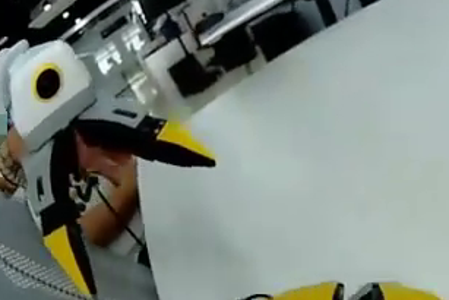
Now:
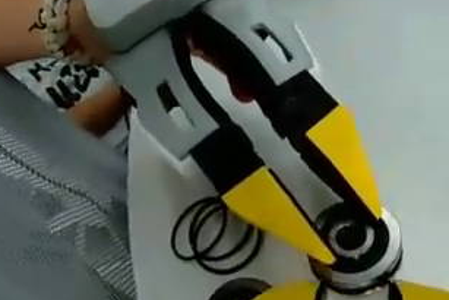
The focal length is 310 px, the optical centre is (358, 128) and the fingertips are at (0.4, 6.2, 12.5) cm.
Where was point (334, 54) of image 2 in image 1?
[317, 126]
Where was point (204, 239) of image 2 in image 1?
out of view
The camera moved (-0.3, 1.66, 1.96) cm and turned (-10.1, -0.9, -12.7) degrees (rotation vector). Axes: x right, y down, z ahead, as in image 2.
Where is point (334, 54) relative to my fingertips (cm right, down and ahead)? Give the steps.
In image 1: (317, 126)
Lens distortion: small
Without the rotation = (317, 126) rotated by (10.1, 0.9, 12.7) degrees = (329, 63)
Disparity in y = 63 - 54 = 9 px, too small to triangulate
Estimated depth ≈ 28.2 cm
Right of the camera ≈ -2.2 cm
Down from the camera ≈ -6.9 cm
Offset = (right, down, depth) - fingertips = (-2.2, -6.9, 28.2) - (0.4, 6.2, 12.5) = (-2.6, -13.1, 15.7) cm
Between the fingers? no
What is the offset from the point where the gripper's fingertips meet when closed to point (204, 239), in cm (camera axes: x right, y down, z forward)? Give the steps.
In image 1: out of view, so can't triangulate
Estimated depth ≈ 15.5 cm
Right of the camera ≈ -8.9 cm
Down from the camera ≈ 6.4 cm
Offset = (right, down, depth) - fingertips = (-8.9, 6.4, 15.5) - (0.4, 6.2, 12.5) = (-9.3, 0.2, 3.0) cm
Between the fingers? no
